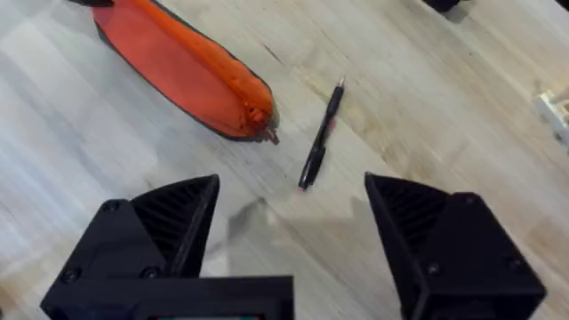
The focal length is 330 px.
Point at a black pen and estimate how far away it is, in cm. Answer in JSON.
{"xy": [320, 136], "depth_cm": 37.4}
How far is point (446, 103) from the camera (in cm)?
39.3
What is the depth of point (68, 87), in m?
0.38
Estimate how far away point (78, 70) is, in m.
0.38
